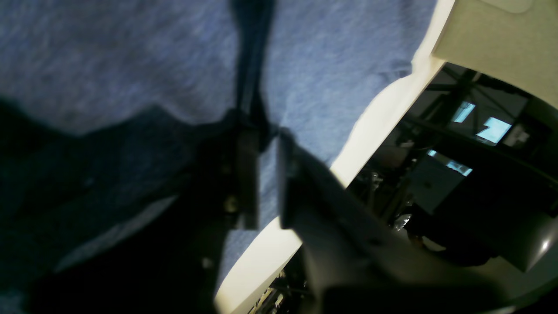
Distance to pixel (246, 291) exceeds distance to pixel (246, 149) by how much?
1. 7.7 inches
2. 3.8 inches
3. 1.9 inches
1
Seen from the camera, which is farther off, pixel (250, 277) or pixel (495, 36)?
1. pixel (250, 277)
2. pixel (495, 36)
2
How much distance separates the camera from pixel (532, 14)?
1. 21.1 inches
2. 38.6 inches
3. 11.6 inches
4. 70.5 inches
3
How far away from the viewer does pixel (241, 285) sit?
1. 6.1 inches
2. 16.8 inches
3. 27.9 inches
4. 10.1 inches
4
